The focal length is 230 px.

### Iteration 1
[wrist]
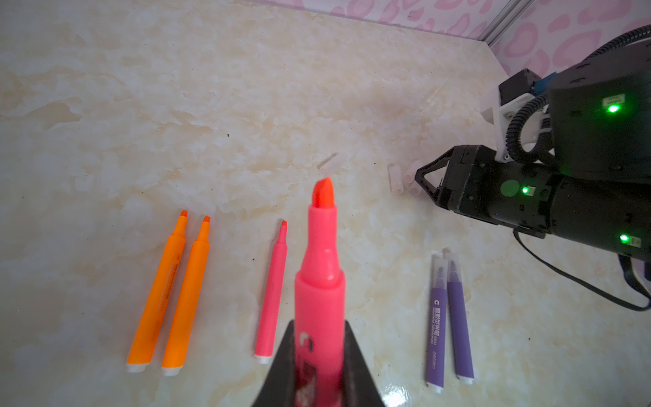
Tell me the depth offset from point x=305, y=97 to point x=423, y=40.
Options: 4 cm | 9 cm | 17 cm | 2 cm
17 cm
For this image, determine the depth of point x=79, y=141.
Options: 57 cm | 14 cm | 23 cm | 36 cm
23 cm
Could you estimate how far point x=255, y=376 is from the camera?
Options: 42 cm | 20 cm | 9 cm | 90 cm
20 cm
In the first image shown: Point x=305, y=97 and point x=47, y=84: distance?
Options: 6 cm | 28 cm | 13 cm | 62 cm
28 cm
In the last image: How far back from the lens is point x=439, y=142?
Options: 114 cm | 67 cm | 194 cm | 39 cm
39 cm

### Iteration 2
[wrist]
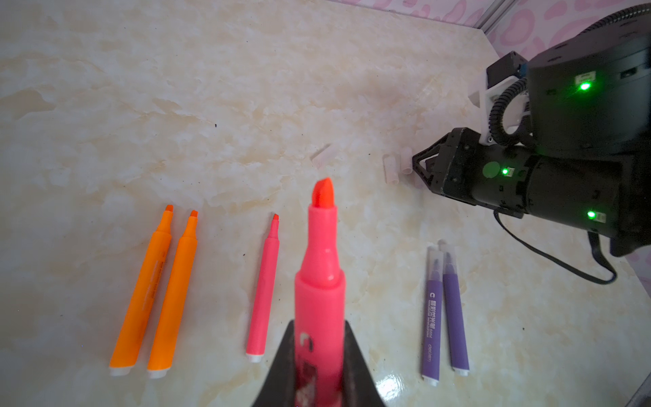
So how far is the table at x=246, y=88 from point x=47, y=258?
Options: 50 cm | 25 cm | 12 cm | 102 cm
25 cm
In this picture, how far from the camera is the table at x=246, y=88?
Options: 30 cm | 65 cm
30 cm
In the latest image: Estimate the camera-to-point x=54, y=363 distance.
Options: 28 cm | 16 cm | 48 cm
16 cm
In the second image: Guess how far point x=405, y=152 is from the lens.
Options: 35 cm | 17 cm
35 cm
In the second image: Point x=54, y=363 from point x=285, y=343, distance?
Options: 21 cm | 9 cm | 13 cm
21 cm
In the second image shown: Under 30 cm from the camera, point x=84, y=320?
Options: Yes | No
Yes
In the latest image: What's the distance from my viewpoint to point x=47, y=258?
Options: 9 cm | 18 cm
18 cm
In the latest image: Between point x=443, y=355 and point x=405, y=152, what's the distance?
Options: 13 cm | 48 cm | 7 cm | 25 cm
25 cm
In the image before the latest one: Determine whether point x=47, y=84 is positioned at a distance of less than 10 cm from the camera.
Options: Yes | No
No
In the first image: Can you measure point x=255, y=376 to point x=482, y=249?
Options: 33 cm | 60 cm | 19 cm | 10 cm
33 cm
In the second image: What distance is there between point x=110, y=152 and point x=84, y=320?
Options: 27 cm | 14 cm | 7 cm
14 cm
